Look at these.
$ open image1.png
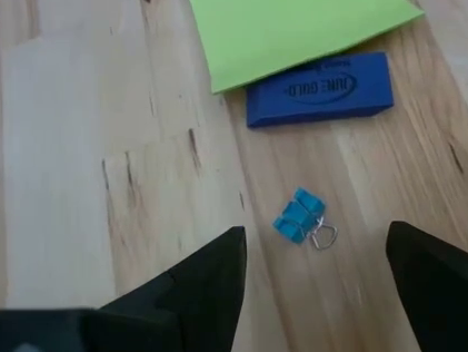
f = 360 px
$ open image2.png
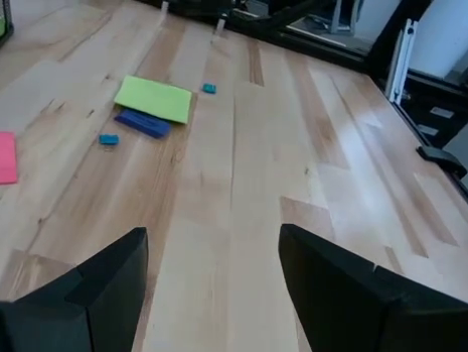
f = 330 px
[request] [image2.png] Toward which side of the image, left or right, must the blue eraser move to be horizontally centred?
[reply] right
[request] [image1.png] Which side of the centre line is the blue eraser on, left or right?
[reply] right
